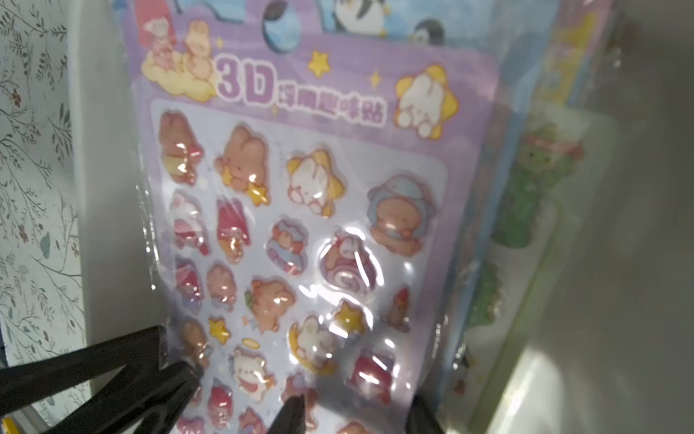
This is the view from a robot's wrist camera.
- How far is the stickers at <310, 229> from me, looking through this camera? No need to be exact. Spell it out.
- three inches
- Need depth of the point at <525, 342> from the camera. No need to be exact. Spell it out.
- four inches
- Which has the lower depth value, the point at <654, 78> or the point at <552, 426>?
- the point at <654, 78>
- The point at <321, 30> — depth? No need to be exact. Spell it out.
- three inches
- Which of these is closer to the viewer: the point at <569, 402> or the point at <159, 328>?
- the point at <569, 402>
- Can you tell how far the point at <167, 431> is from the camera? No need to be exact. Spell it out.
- five inches
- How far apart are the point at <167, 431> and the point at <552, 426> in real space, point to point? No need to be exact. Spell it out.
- five inches
